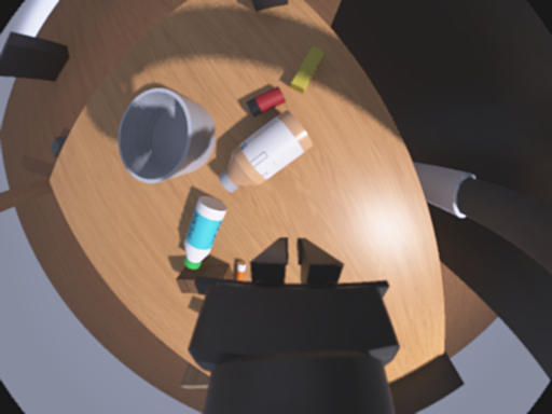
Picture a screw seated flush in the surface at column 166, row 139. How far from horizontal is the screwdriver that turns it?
90 degrees
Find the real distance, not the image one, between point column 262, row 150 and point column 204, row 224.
13.4cm
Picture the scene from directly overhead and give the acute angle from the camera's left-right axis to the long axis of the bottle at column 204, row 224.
64 degrees
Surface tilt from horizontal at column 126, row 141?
90 degrees
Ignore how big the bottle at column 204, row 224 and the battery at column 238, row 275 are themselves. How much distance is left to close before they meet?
5.2cm
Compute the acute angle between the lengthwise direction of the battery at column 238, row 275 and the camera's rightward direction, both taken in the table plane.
79 degrees
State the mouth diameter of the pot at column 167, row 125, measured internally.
11.0cm
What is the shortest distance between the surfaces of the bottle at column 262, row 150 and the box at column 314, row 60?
4.0cm
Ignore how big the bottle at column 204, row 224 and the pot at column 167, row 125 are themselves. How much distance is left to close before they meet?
4.1cm
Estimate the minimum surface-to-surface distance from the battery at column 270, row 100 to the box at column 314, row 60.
1.7cm
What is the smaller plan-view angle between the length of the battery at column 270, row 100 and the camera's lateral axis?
26 degrees
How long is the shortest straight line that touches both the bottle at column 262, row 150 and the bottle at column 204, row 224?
3.1cm
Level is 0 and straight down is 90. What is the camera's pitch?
74 degrees
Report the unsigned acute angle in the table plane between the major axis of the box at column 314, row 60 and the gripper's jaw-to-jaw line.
65 degrees
